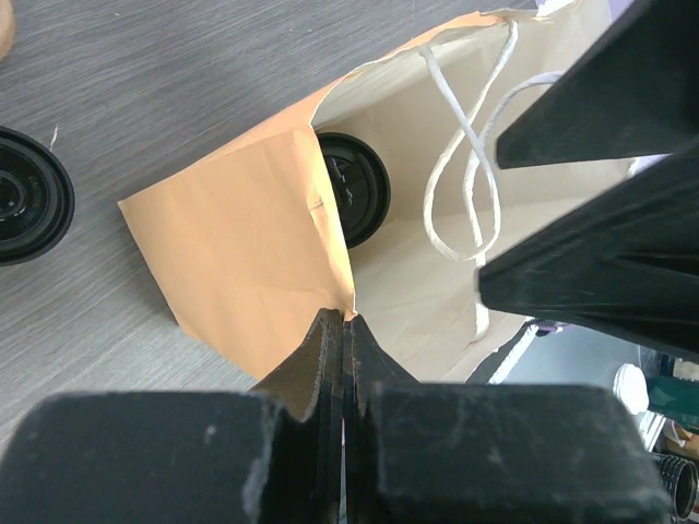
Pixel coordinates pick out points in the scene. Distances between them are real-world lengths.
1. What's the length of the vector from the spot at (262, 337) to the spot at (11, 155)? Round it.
approx. 8 inches
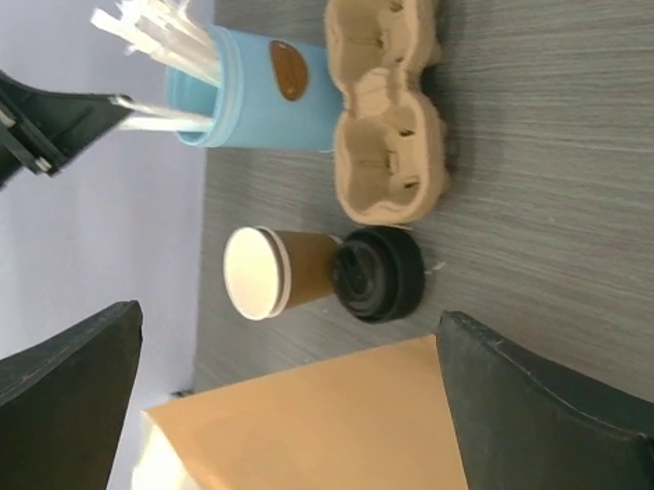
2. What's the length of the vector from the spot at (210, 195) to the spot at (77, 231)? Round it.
approx. 8 inches
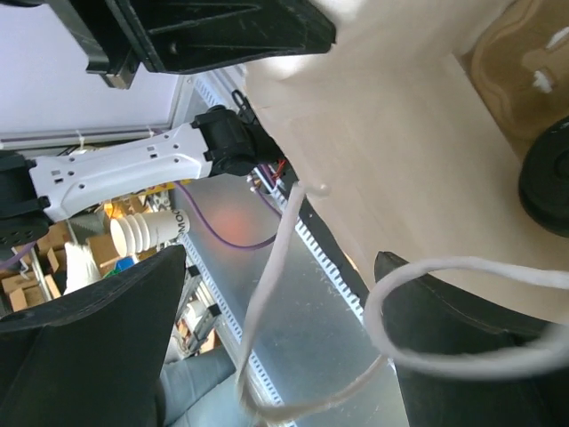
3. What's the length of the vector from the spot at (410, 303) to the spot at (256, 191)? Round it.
approx. 21 inches
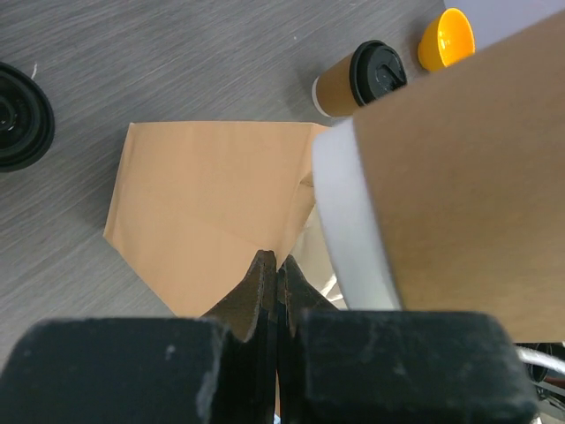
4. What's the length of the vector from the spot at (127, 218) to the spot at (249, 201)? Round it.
approx. 7 inches
